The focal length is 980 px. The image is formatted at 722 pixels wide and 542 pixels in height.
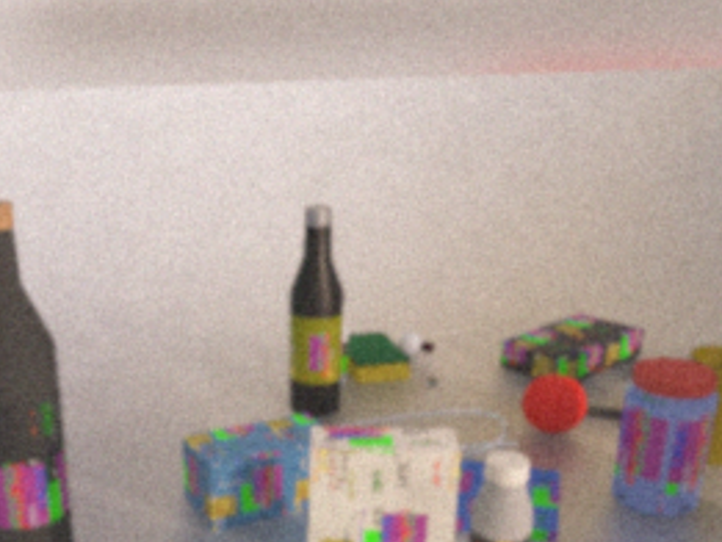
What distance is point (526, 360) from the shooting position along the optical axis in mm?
1239

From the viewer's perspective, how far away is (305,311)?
1.07 m

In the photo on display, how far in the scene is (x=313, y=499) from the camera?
64.2cm

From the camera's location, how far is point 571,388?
106.0 cm

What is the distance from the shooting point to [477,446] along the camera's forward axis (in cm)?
103.7

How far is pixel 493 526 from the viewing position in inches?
27.47

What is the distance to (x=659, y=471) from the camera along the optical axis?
893 millimetres

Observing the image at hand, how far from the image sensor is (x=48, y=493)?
2.506 feet

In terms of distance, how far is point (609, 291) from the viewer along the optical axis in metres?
1.61
